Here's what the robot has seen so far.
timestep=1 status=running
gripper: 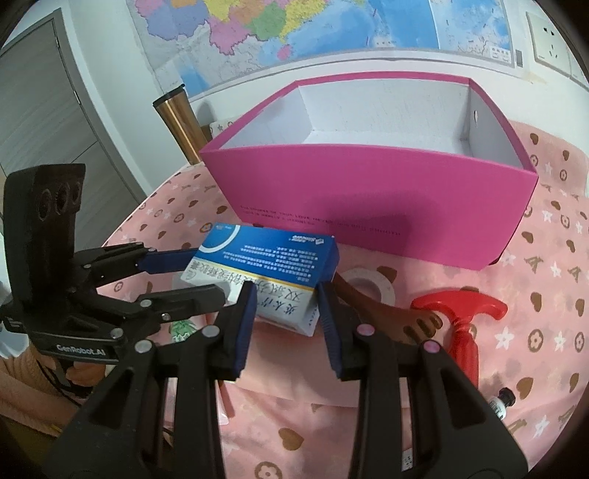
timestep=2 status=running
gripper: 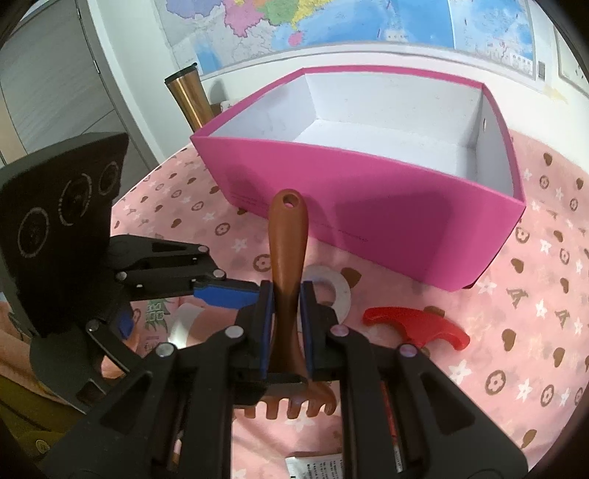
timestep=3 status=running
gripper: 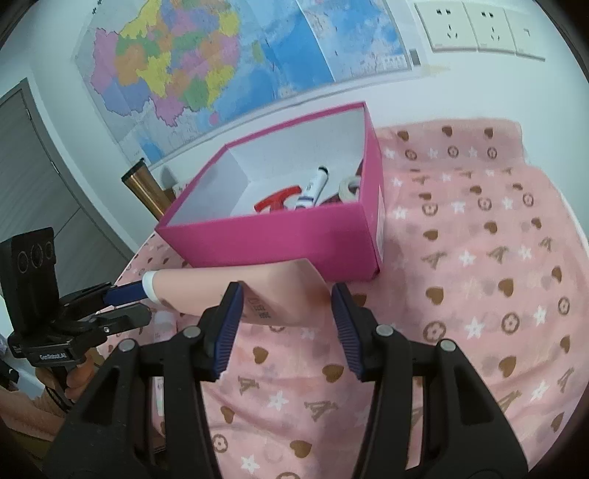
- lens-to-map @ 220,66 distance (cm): 34.0
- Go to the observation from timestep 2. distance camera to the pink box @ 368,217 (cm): 14.6
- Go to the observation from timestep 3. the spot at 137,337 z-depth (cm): 28.4
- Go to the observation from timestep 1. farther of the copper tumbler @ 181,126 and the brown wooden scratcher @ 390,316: copper tumbler
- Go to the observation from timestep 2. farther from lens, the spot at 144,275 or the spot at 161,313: spot at 161,313
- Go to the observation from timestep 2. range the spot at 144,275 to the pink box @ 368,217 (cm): 14.8
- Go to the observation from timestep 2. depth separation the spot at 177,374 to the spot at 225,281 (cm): 8.0
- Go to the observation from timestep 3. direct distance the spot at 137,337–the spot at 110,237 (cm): 124.0
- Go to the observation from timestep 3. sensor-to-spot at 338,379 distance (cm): 16.1
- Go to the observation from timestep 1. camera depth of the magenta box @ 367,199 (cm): 15.5
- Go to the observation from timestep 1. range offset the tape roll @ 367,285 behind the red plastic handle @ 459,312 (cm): 5.1
